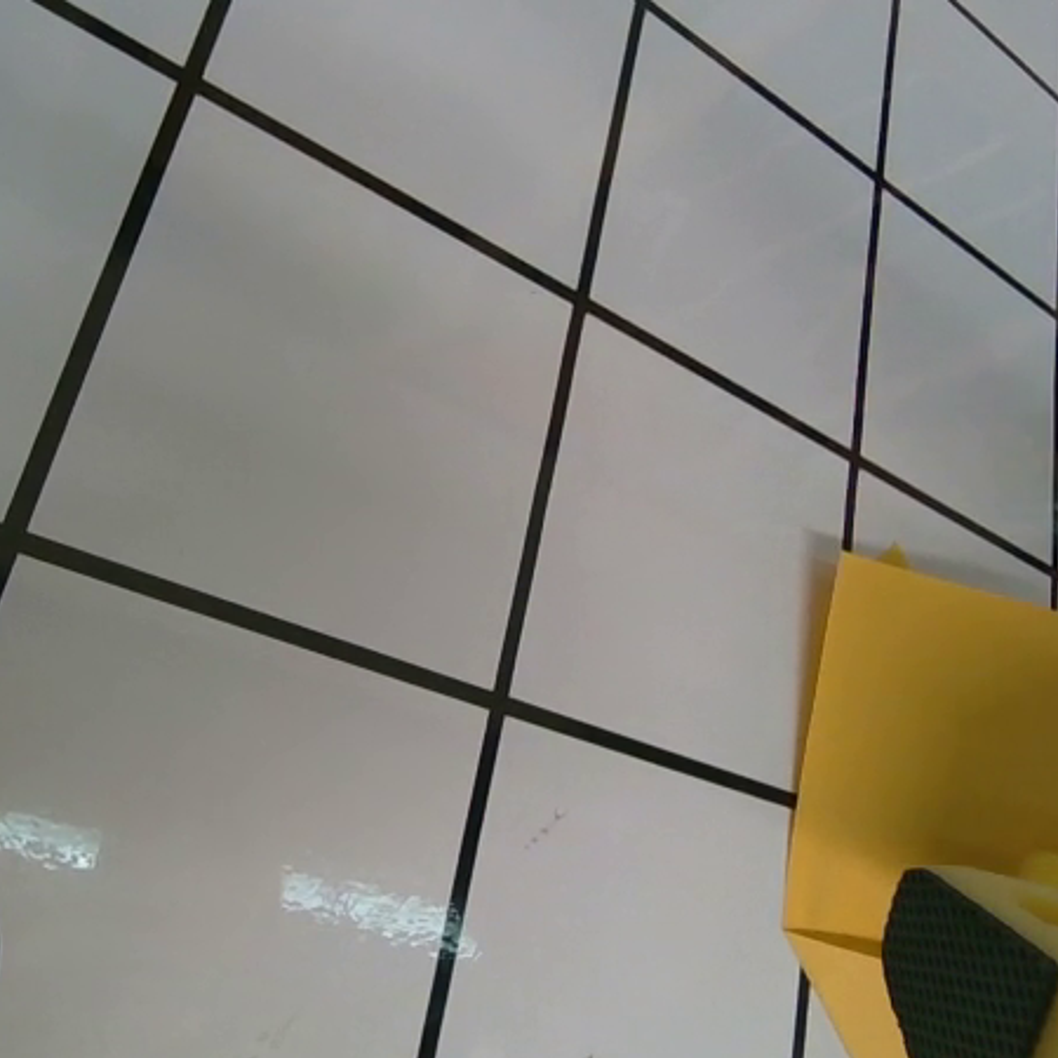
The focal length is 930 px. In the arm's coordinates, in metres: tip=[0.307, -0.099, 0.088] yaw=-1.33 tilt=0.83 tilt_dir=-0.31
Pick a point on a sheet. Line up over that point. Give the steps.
Sheet: at (960, 730)
Where the gripper would land: (207, 853)
Gap right in the picture ≈ 0.204 m
Gap up in the picture ≈ 0.026 m
Picture right, in the arm's axes = (cos(yaw), sin(yaw)) = (cos(-1.33), sin(-1.33)) = (0.238, -0.971)
Picture up, in the arm's axes = (-sin(yaw), cos(yaw)) = (0.971, 0.238)
Move = gap right * picture right + gap up * picture up = 0.204 * (0.238, -0.971) + 0.026 * (0.971, 0.238) = (0.074, -0.192) m
Target = tip + move = (0.307, -0.099) + (0.074, -0.192) = (0.381, -0.291) m
Length of the move = sqrt(0.074^2 + (-0.192)^2) = 0.206 m
Lined up already (within 0.02 m)? 0.206 >= 0.02, so no
